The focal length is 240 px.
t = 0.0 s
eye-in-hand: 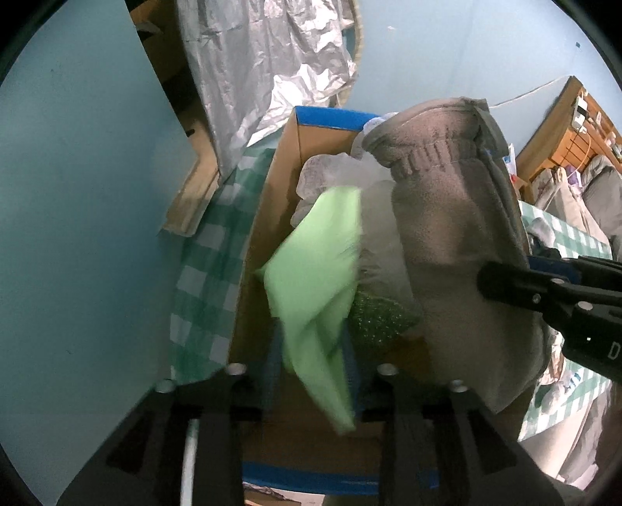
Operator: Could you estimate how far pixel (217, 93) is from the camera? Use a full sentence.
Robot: The camera sees pixel (217, 93) at a depth of 8.2 inches.
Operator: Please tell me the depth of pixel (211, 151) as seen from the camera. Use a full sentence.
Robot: Looking through the camera, pixel (211, 151) is about 10.8 inches away.
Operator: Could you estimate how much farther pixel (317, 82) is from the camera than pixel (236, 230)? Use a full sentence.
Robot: The distance from the camera to pixel (317, 82) exceeds that to pixel (236, 230) by 3.4 inches.
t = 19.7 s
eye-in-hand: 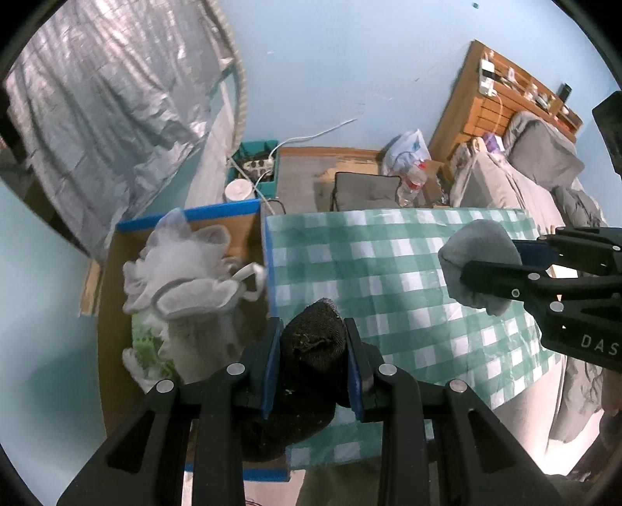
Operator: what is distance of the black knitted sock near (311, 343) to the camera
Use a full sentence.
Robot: The camera is separated from the black knitted sock near (311, 343) by 3.9 inches.
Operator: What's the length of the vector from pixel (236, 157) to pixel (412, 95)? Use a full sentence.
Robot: Pixel (412, 95) lies at a distance from pixel (236, 157) of about 40.4 inches.
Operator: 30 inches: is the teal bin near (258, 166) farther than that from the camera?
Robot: yep
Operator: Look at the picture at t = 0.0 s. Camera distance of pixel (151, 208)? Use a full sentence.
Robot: The camera is separated from pixel (151, 208) by 8.4 inches.
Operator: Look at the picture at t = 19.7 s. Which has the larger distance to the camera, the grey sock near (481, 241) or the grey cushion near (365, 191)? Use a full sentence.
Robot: Seen from the camera, of the grey sock near (481, 241) and the grey cushion near (365, 191) the further one is the grey cushion.
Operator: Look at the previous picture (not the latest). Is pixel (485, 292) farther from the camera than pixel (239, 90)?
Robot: nope
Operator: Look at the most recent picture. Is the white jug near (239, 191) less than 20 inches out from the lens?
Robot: nope
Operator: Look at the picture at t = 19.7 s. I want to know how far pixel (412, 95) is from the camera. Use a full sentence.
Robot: The camera is separated from pixel (412, 95) by 37.3 inches.
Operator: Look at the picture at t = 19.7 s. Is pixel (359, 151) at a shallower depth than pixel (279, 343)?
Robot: nope
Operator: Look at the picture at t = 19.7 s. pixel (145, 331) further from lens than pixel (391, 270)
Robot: nope
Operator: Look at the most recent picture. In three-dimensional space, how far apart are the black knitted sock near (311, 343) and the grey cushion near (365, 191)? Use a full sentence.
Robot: The estimated distance from the grey cushion near (365, 191) to the black knitted sock near (311, 343) is 37.9 inches.
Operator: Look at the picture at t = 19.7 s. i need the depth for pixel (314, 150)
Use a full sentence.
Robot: The depth at pixel (314, 150) is 53.0 inches.
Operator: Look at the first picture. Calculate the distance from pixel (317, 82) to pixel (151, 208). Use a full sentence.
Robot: As the crow flies, pixel (317, 82) to pixel (151, 208) is 14.6 inches.
